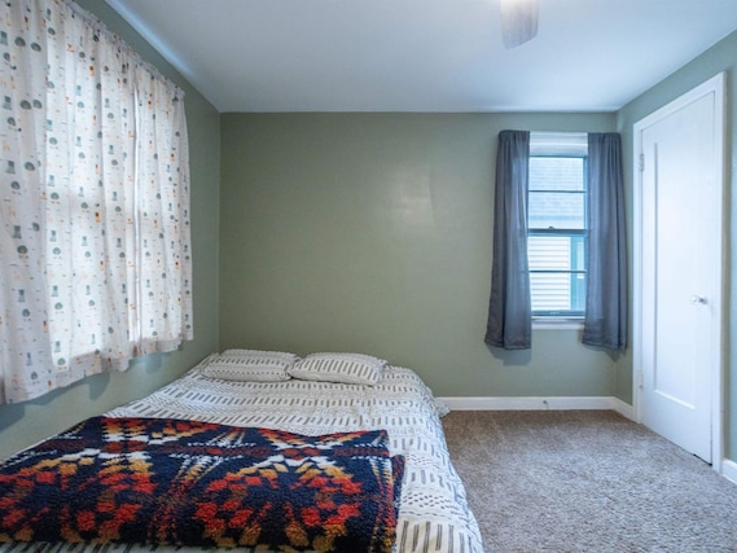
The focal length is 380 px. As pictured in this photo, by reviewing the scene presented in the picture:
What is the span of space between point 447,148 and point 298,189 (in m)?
1.28

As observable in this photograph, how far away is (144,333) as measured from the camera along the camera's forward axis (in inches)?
83.3

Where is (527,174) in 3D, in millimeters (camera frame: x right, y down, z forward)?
(1287, -823, 3002)

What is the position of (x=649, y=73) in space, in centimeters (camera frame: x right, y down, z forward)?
(189, -136, 246)

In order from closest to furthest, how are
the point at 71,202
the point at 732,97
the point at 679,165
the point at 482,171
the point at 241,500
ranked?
the point at 241,500 → the point at 71,202 → the point at 732,97 → the point at 679,165 → the point at 482,171

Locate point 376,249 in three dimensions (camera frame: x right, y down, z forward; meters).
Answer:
(0.07, -0.23, 3.16)

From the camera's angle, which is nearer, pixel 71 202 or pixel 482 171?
pixel 71 202

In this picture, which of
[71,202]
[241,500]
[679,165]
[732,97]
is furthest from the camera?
[679,165]

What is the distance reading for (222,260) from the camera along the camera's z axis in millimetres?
3230

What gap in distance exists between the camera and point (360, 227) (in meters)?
3.16

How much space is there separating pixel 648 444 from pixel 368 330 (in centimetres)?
209

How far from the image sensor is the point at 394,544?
3.13 ft

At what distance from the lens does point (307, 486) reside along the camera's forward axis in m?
1.06

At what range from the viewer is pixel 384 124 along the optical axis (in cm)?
314

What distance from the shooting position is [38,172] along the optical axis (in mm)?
1413

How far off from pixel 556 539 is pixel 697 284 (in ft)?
5.84

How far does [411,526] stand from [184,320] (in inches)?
77.7

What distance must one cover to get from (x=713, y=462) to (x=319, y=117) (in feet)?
11.7

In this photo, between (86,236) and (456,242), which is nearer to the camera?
(86,236)

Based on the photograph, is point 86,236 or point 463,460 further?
point 463,460

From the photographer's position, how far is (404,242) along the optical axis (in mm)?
3153

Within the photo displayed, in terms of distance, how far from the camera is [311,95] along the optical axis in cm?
289

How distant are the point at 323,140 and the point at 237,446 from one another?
8.17 ft
